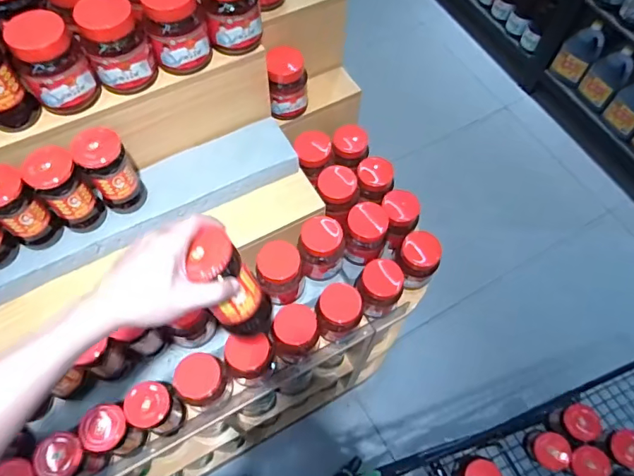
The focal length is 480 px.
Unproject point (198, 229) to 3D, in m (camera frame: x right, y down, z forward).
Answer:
(-0.120, -0.008, 0.479)

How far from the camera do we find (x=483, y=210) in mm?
2030

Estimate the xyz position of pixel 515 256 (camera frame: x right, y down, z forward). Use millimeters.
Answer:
(759, 69, 1820)

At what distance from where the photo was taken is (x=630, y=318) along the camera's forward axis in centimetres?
159.3

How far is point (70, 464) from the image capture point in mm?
681

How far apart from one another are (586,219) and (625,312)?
1.333 ft

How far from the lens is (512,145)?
6.785 feet

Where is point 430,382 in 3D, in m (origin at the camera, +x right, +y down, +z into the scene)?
(0.374, 0.477, 1.575)

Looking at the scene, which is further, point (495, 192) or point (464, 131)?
point (464, 131)

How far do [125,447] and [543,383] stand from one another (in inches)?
49.13

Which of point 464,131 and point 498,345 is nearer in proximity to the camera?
point 498,345

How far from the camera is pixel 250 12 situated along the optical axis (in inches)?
27.58

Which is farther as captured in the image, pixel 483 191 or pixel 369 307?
pixel 483 191

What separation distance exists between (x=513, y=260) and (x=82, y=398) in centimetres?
153.3

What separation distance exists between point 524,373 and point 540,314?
237 mm

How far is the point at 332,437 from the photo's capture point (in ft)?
4.773

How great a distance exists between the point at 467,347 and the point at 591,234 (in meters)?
0.691

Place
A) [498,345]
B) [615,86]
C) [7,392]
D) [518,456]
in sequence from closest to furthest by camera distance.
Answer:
1. [7,392]
2. [518,456]
3. [498,345]
4. [615,86]

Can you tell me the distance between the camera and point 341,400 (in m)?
1.500

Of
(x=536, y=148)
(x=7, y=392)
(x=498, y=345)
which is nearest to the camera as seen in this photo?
(x=7, y=392)

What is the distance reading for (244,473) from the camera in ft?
4.564

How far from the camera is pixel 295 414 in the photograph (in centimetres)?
145.0

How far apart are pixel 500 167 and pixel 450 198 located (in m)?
0.246
